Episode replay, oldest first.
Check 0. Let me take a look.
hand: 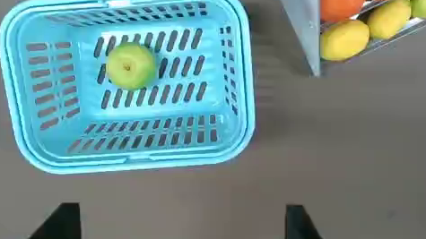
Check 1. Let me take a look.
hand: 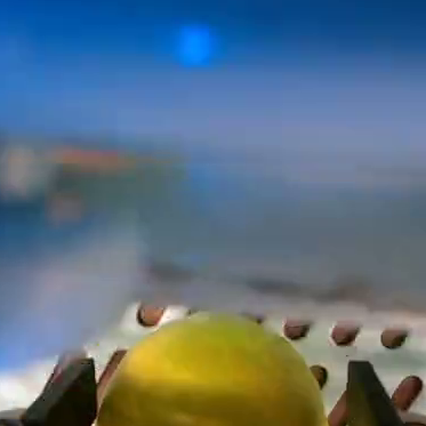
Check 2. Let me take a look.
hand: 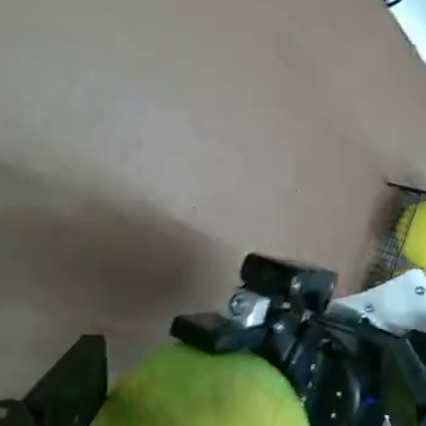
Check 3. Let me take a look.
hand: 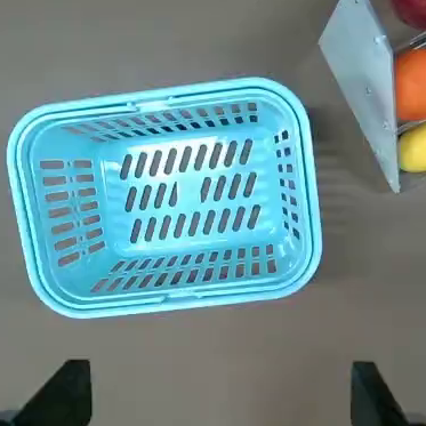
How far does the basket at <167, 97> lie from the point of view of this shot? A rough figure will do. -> It's about 18 inches away.
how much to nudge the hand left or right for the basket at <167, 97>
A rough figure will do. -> About 3 inches to the left.
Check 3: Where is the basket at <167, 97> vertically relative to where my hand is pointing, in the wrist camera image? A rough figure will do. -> About 6 inches up.
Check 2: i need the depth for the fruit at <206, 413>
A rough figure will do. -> It's roughly 5 inches from the lens.
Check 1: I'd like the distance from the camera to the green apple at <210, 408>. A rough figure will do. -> Close to 5 inches.
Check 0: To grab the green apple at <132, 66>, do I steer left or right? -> left
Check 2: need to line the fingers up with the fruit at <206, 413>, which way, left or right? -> Left for the fruit at <206, 413>.
